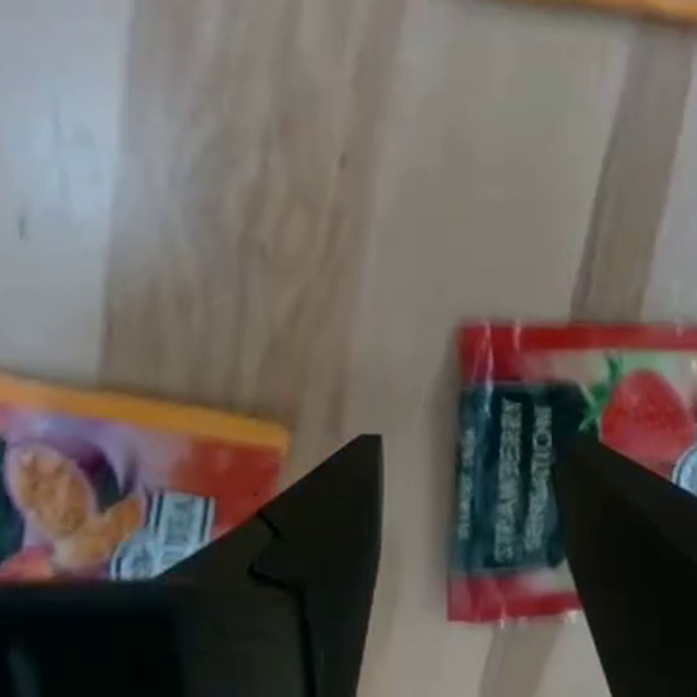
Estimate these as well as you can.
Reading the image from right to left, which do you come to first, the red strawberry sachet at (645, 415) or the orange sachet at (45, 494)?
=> the red strawberry sachet
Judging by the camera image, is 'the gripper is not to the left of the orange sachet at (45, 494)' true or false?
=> true
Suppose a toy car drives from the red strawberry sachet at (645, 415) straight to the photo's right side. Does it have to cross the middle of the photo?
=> no
